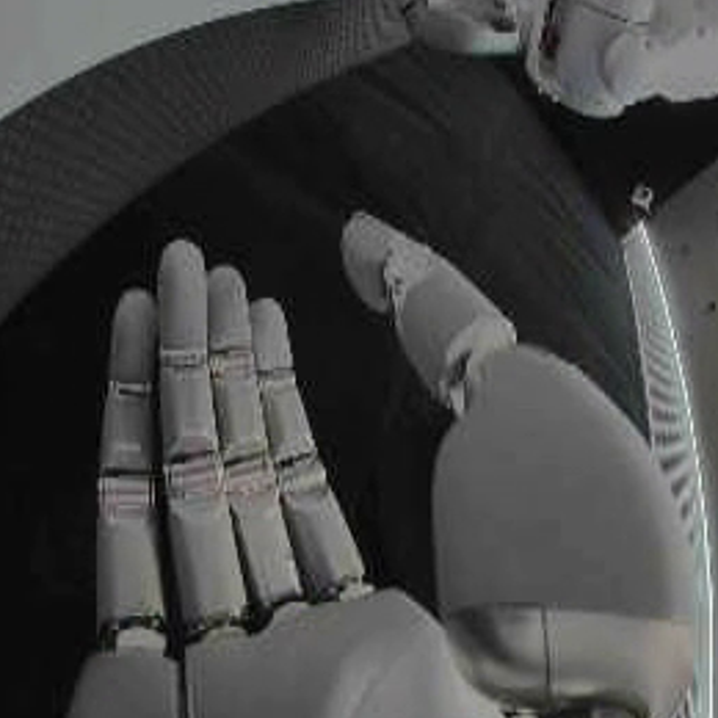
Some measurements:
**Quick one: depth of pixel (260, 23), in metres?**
0.251 metres, roughly.

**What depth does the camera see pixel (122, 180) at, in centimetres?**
Estimated at 23.0 centimetres.

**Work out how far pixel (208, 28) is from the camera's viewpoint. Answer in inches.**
I'd say 8.1 inches.

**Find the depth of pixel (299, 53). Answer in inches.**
13.5 inches from the camera.

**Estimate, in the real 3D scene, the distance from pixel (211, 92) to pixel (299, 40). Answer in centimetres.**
12.1 centimetres or so.

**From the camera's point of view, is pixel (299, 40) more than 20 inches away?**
No

